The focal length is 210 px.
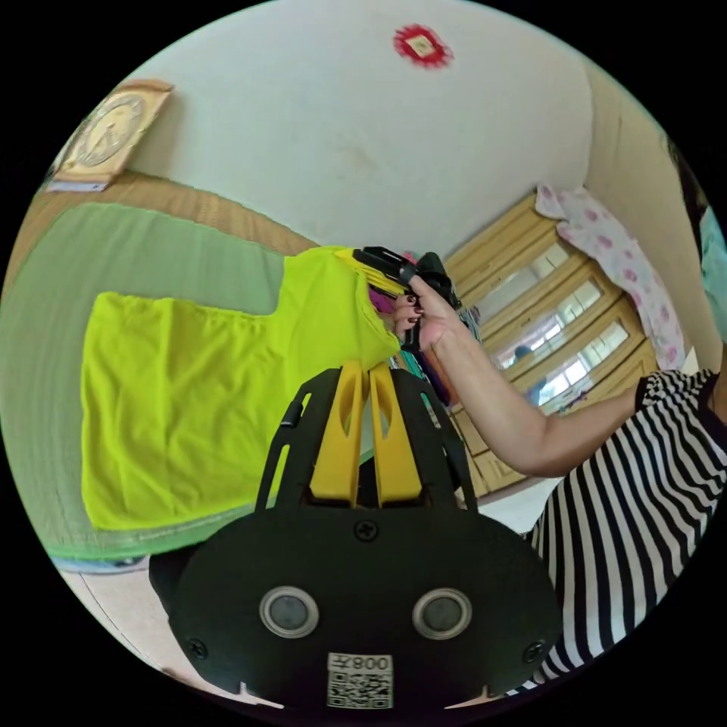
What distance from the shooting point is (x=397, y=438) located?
7.9 centimetres

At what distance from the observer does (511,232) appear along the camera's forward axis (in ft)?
4.535

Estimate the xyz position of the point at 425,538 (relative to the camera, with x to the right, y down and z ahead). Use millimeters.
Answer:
(16, 44, 44)

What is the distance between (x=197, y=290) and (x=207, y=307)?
2.28 inches

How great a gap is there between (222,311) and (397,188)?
3.888 ft

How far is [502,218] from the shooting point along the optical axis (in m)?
1.415

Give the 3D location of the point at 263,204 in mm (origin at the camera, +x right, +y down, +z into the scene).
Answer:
(-482, -776, 746)

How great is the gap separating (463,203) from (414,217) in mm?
457

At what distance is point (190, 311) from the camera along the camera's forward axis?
1.102 ft

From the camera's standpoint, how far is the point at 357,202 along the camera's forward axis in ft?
3.149

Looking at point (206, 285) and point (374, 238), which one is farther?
point (374, 238)

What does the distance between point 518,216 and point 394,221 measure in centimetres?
128.3

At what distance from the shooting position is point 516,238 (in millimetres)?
1361

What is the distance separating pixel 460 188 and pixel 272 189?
122.6 cm

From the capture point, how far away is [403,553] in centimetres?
4.1

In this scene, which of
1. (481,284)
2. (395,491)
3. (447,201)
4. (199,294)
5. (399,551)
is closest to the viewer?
(399,551)

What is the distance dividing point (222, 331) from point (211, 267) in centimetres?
24.4

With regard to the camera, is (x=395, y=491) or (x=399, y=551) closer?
(x=399, y=551)

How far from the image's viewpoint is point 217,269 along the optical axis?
463 mm

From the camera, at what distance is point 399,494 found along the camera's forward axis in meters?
0.061

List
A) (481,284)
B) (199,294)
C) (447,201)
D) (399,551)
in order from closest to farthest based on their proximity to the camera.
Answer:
(399,551)
(199,294)
(447,201)
(481,284)

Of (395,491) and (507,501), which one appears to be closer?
(395,491)

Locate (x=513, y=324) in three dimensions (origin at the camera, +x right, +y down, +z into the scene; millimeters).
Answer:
(1220, -377, 1486)
